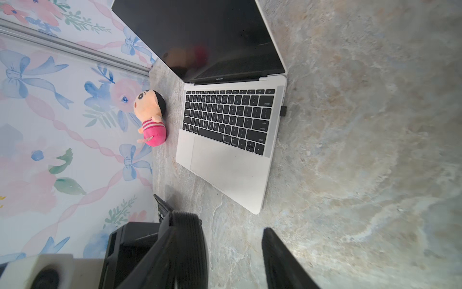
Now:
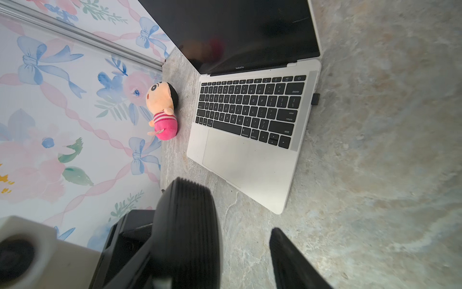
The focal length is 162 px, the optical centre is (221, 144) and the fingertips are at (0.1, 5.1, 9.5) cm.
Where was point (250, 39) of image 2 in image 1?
[231, 47]
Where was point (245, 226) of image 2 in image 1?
[230, 226]
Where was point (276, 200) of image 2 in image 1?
[254, 201]
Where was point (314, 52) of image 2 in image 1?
[281, 69]
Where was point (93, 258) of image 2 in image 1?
[98, 265]
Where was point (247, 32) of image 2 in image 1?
[227, 40]
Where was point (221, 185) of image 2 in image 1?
[208, 189]
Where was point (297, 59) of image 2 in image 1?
[267, 74]
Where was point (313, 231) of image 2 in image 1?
[285, 228]
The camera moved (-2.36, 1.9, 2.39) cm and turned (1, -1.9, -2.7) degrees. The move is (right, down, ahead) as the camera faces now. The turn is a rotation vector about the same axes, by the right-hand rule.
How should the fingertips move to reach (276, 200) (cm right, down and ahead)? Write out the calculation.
Match in image 1: (254, 201)
Lens distortion: small
Corrected for the turn = (254, 201) rotated by (-1, 1.9, 2.7) degrees = (257, 206)
Shift in x = 257 - 276 = -19 px
Pixels from centre = 257 - 221 = 36 px
Depth = (focal length * move right - pixels from centre * move ahead) / shift = (162 * (-2.36) - 36 * 2.39) / (-19) = (-382.32 - 86.04) / (-19) = -468.36 / (-19) = 24.7 cm
Right of the camera ~ 8.4 cm
Down from the camera ~ 7.9 cm
From the fingertips = (right, down, depth) - fingertips = (8.4, 7.9, 24.7) - (0.1, 5.1, 9.5) = (8.3, 2.8, 15.2) cm
Would closing now pinch that exact spot? no
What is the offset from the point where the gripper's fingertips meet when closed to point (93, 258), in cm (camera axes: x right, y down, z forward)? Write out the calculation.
Match in image 1: (98, 265)
Lens distortion: small
Corrected for the turn = (98, 265) rotated by (-1, 1.9, 2.7) degrees = (99, 261)
Shift in x = 99 - 93 = 6 px, too small to triangulate
Estimated depth ~ 13.4 cm
Right of the camera ~ -10.6 cm
Down from the camera ~ 8.8 cm
From the fingertips = (right, down, depth) - fingertips = (-10.6, 8.8, 13.4) - (0.1, 5.1, 9.5) = (-10.7, 3.7, 3.9) cm
Would closing now pinch that exact spot? no
